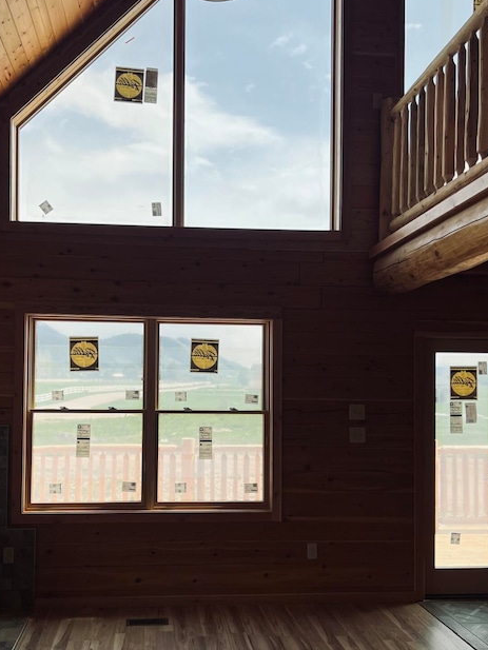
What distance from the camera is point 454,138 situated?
3.91 meters

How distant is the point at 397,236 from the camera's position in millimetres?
4511

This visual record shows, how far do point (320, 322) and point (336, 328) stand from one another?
129mm

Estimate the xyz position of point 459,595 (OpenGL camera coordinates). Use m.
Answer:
(1.65, -2.08, -4.99)

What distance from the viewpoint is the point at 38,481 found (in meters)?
4.69

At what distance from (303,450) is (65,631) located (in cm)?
208

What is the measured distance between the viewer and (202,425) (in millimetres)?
4909

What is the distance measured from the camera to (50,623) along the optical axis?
426cm

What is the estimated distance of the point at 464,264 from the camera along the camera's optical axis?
13.0 ft

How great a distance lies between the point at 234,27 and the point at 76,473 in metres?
3.61

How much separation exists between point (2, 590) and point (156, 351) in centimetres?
204

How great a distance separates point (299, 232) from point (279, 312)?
2.07ft

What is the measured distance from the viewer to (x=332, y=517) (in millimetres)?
4883

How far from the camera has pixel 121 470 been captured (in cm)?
478

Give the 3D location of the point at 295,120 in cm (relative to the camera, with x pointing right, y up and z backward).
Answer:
(40, 159, -525)

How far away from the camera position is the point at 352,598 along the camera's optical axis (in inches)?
190

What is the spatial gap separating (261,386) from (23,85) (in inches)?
112

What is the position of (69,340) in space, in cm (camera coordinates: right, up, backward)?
(-131, -12, -483)
